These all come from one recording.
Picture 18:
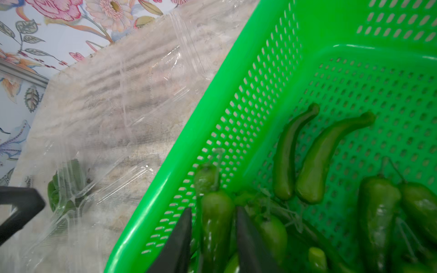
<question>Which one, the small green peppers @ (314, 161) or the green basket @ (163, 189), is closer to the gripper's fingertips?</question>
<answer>green basket</answer>
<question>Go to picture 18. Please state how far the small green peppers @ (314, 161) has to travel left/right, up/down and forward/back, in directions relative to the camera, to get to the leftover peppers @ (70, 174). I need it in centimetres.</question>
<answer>left by 42.6 / down by 7.5 / forward by 23.6</answer>
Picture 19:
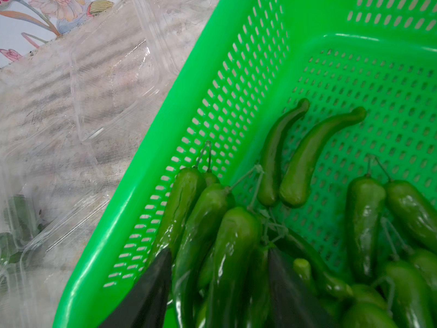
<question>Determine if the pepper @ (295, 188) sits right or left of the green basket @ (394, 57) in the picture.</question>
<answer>left</answer>
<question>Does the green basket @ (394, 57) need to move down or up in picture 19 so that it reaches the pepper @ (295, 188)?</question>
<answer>down</answer>
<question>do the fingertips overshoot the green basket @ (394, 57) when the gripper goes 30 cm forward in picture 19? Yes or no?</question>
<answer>yes</answer>
